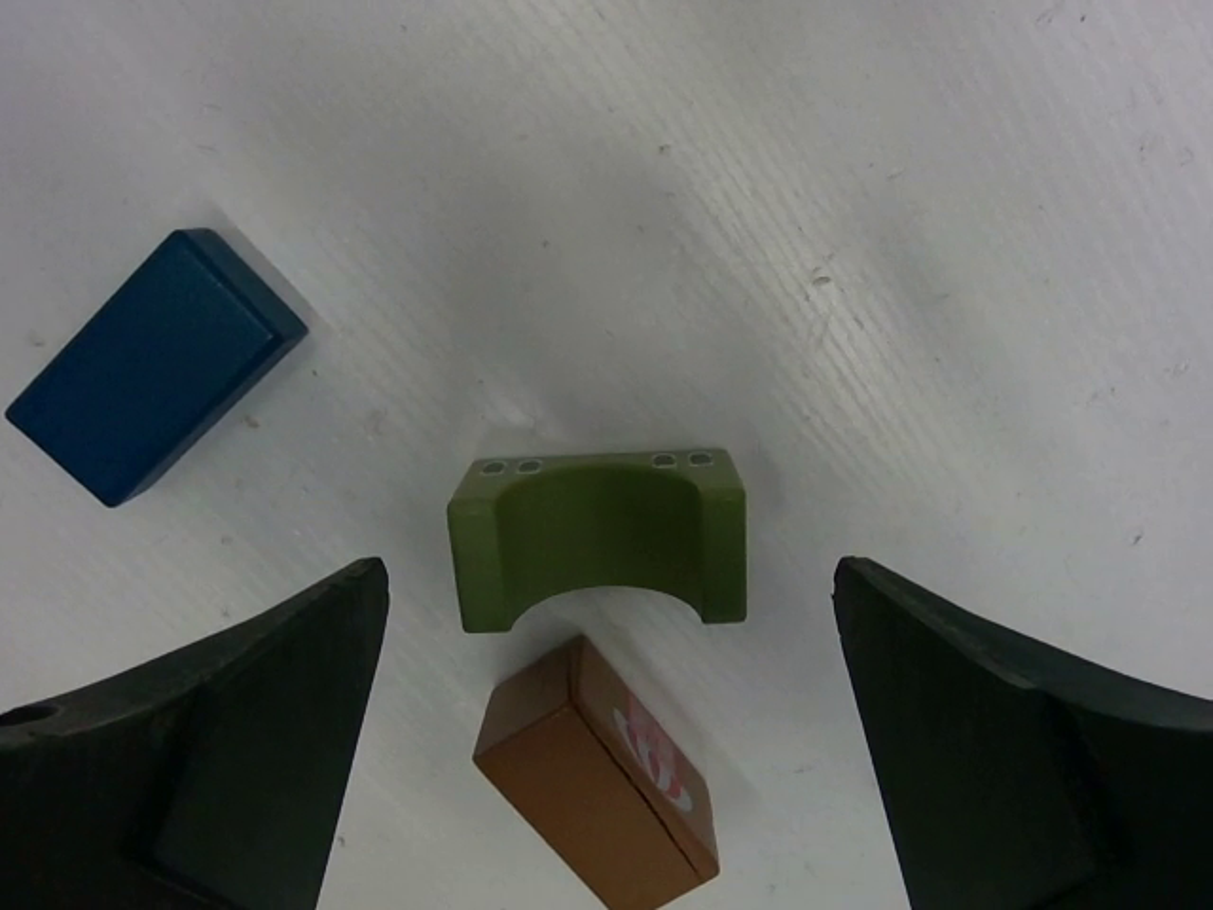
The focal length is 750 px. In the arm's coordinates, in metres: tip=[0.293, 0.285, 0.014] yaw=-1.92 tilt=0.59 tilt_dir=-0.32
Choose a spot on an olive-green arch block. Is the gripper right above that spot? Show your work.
Olive-green arch block: pixel (544, 529)
Where the gripper would land: (616, 531)
Error right in the image: about -0.015 m
Error up in the image: about 0.001 m
Image right, in the arm's axes = (cos(yaw), sin(yaw)) = (cos(-1.92), sin(-1.92)) = (-0.342, -0.940)
Image up, in the arm's axes = (-sin(yaw), cos(yaw)) = (0.940, -0.342)
Move = error right * image right + error up * image up = -0.015 * (-0.342, -0.940) + 0.001 * (0.940, -0.342) = (0.006, 0.014) m
New position = tip + move = (0.293, 0.285) + (0.006, 0.014) = (0.299, 0.299) m
Length of the move = sqrt(0.006^2 + 0.014^2) = 0.015 m
Lined up (within 0.02 m)? 0.015 < 0.02, so yes
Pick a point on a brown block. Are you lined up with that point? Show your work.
Brown block: pixel (571, 747)
Where the gripper would land: (616, 531)
Error right in the image: about -0.010 m
Error up in the image: about -0.046 m
Image right, in the arm's axes = (cos(yaw), sin(yaw)) = (cos(-1.92), sin(-1.92)) = (-0.342, -0.940)
Image up, in the arm's axes = (-sin(yaw), cos(yaw)) = (0.940, -0.342)
Move = error right * image right + error up * image up = -0.010 * (-0.342, -0.940) + (-0.046) * (0.940, -0.342) = (-0.040, 0.025) m
New position = tip + move = (0.293, 0.285) + (-0.040, 0.025) = (0.253, 0.310) m
Length of the move = sqrt((-0.040)^2 + 0.025^2) = 0.047 m
Lined up (within 0.02 m)? 0.047 >= 0.02, so no
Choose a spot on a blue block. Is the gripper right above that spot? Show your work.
Blue block: pixel (186, 336)
Where the gripper would land: (616, 531)
Error right in the image: about -0.088 m
Error up in the image: about 0.041 m
Image right, in the arm's axes = (cos(yaw), sin(yaw)) = (cos(-1.92), sin(-1.92)) = (-0.342, -0.940)
Image up, in the arm's axes = (-sin(yaw), cos(yaw)) = (0.940, -0.342)
Move = error right * image right + error up * image up = -0.088 * (-0.342, -0.940) + 0.041 * (0.940, -0.342) = (0.069, 0.069) m
New position = tip + move = (0.293, 0.285) + (0.069, 0.069) = (0.362, 0.354) m
Length of the move = sqrt(0.069^2 + 0.069^2) = 0.098 m
Lined up (within 0.02 m)? 0.098 >= 0.02, so no
